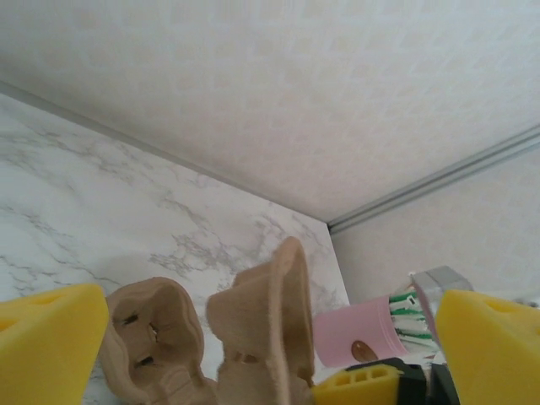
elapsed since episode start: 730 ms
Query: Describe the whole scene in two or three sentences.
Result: Yellow gripper fingers show at the left and right edges, with a brown molded-pulp carrier between them at the bottom. To the right is a pink container with green and white wrapped sticks in it, next to a grey object. The surface is white with grey marble veining, and pale patterned walls with grey trim stand behind.
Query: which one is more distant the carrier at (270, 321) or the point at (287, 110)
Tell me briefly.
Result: My answer is the point at (287, 110).
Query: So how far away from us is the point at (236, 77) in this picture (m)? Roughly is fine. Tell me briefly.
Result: 0.43 metres.
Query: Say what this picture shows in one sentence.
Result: A close view past yellow gripper fingers of a brown molded-pulp carrier and a pink container holding green and white sticks, on a white marble-patterned surface.
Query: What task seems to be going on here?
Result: Probably handling the cardboard carrier
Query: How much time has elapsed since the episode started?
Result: 730 ms have elapsed since the episode started.
